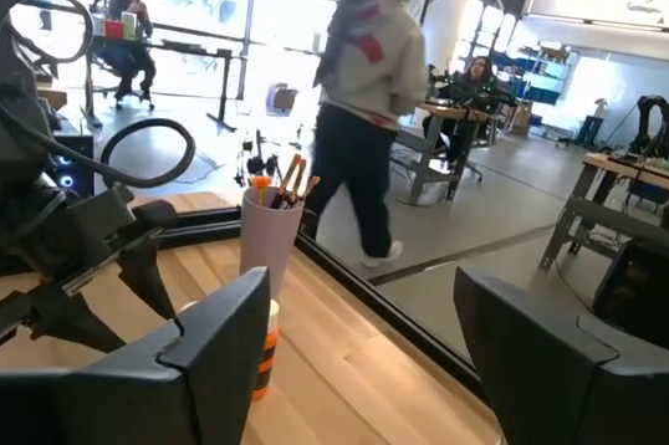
What forward advance puts the fingertips level with the purple cup at pixel x=269, y=240 in mm? Roughly is fine. 355 millimeters
Could you tell me how far to the left or right the purple cup at pixel x=269, y=240 is from the fingers in mm? Roughly is fine. 90 millimeters left
